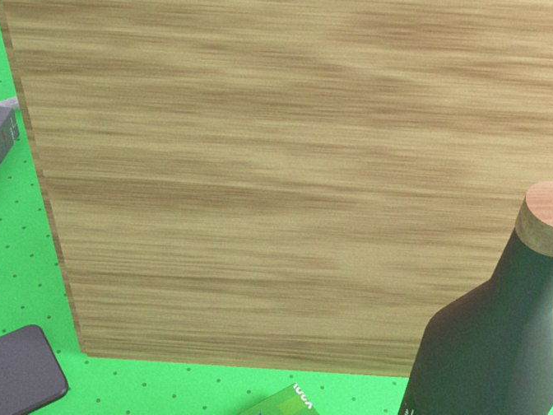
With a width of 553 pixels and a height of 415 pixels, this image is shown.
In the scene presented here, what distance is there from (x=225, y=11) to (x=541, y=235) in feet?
0.608

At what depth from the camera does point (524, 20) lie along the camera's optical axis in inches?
14.55

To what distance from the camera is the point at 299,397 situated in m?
0.557

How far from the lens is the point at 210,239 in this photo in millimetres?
494

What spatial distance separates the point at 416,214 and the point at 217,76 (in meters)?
0.158

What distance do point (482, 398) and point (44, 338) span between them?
0.373m

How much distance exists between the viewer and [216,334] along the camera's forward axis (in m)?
0.572

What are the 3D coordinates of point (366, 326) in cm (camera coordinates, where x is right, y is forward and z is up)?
(6.7, 55.6, -8.9)

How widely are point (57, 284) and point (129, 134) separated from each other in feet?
0.884

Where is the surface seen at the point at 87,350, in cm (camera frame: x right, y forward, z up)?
(-15.2, 59.5, -11.5)

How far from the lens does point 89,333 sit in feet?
1.899

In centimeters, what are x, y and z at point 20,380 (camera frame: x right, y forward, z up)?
(-20.0, 57.6, -13.4)

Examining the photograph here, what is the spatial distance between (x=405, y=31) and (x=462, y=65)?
0.124 feet

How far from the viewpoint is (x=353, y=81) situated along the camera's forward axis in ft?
1.312

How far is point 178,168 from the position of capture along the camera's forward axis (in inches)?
17.71

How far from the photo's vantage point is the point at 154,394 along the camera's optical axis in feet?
1.909

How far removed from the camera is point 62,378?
57.9 cm

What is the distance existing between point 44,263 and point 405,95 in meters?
0.400
